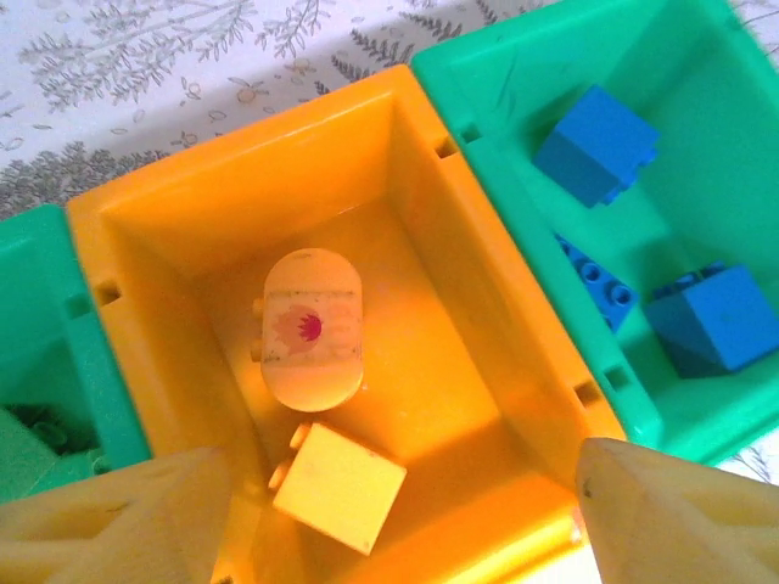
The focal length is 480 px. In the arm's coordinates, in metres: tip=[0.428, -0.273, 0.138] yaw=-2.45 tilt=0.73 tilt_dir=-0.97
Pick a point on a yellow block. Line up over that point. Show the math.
Yellow block: at (337, 487)
Spot straight below the gripper: (382, 446)
Gap right in the picture ≈ -0.016 m
Gap up in the picture ≈ -0.013 m
Picture right, in the arm's axes = (cos(yaw), sin(yaw)) = (cos(-2.45), sin(-2.45)) = (-0.770, -0.638)
Picture up, in the arm's axes = (-sin(yaw), cos(yaw)) = (0.638, -0.770)
Move = gap right · picture right + gap up · picture up = -0.016 · (-0.770, -0.638) + (-0.013) · (0.638, -0.770) = (0.004, 0.020) m
Goal = tip + move = (0.428, -0.273) + (0.004, 0.020) = (0.432, -0.253) m
Length of the move = √(0.004² + 0.020²) = 0.02040 m
Lined up already (within 0.02 m)? 0.02040 ≥ 0.02, so no
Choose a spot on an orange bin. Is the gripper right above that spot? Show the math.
Orange bin: at (183, 219)
Spot straight below the gripper: (382, 446)
Gap right in the picture ≈ -0.071 m
Gap up in the picture ≈ 0.079 m
Picture right, in the arm's axes = (cos(yaw), sin(yaw)) = (cos(-2.45), sin(-2.45)) = (-0.770, -0.638)
Picture up, in the arm's axes = (-sin(yaw), cos(yaw)) = (0.638, -0.770)
Move = gap right · picture right + gap up · picture up = -0.071 · (-0.770, -0.638) + 0.079 · (0.638, -0.770) = (0.105, -0.016) m
Goal = tip + move = (0.428, -0.273) + (0.105, -0.016) = (0.533, -0.289) m
Length of the move = √(0.105² + (-0.016)²) = 0.106 m
Lined up (within 0.02 m)? 0.106 ≥ 0.02, so no
